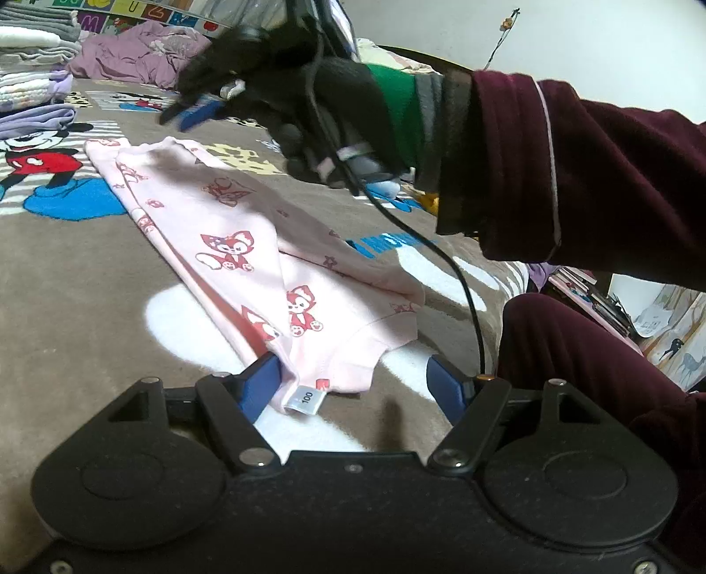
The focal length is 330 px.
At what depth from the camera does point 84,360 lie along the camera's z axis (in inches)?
3.72

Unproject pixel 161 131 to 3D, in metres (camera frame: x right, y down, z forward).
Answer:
(-0.302, -0.241, 0.408)

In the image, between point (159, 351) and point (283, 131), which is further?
point (283, 131)

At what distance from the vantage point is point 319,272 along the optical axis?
0.24 m

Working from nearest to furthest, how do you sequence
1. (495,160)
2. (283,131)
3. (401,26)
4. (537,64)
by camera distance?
(495,160), (283,131), (537,64), (401,26)

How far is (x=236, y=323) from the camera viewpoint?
0.15 metres

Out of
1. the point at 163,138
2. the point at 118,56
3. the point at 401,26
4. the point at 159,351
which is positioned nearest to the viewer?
the point at 159,351

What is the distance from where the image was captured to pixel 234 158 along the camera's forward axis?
0.43 m

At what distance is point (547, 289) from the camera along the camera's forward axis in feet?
2.90

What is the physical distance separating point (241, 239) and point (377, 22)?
1.78 m

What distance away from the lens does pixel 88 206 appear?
0.562 ft

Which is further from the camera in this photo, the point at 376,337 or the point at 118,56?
the point at 118,56

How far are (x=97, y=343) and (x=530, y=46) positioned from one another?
1668 mm

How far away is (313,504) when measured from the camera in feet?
0.16

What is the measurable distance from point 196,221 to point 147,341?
120mm

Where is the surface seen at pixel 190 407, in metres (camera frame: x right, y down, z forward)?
(-0.049, 0.036, 0.084)

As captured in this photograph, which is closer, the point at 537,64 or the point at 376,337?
the point at 376,337

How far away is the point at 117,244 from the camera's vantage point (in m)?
0.16

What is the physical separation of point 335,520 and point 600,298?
1216mm

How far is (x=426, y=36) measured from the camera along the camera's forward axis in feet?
4.06

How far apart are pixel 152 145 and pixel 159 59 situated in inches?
45.80

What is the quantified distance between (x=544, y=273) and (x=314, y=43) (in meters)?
0.88

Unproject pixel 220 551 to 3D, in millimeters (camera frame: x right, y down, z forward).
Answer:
(-21, 41, 35)
